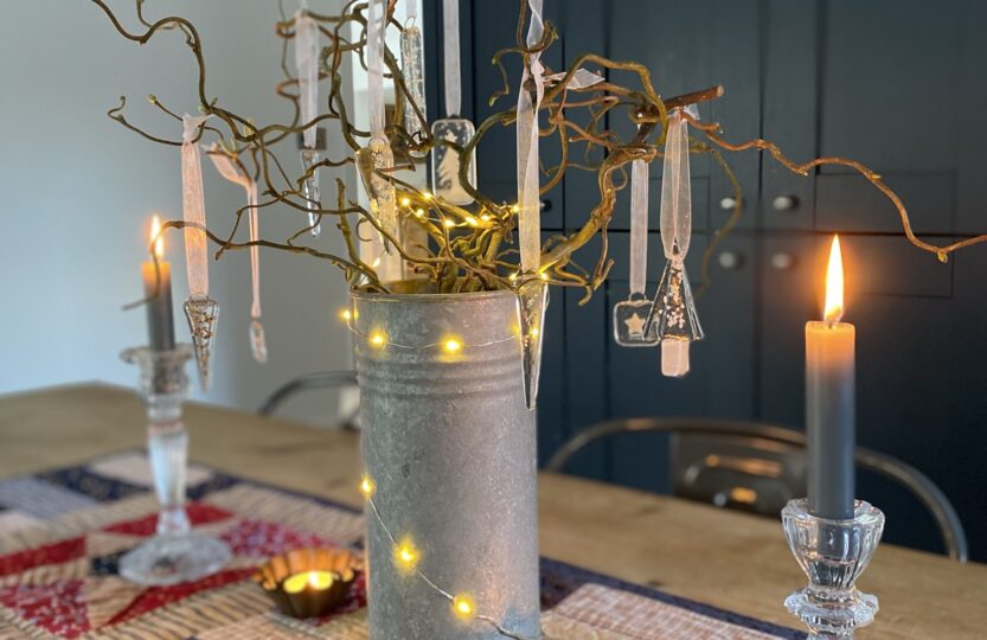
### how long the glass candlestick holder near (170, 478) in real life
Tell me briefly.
I'd put the glass candlestick holder near (170, 478) at 6.6 inches.

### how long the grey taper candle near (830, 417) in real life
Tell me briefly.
I'd put the grey taper candle near (830, 417) at 3.9 inches.

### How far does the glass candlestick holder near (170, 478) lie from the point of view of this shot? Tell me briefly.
Its depth is about 42.9 inches.

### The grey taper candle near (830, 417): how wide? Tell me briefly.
0.9 inches

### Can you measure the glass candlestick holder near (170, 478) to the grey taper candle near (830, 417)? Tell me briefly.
Best guess: 21.0 inches.

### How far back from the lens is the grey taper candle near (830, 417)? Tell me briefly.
I'd estimate 29.5 inches.

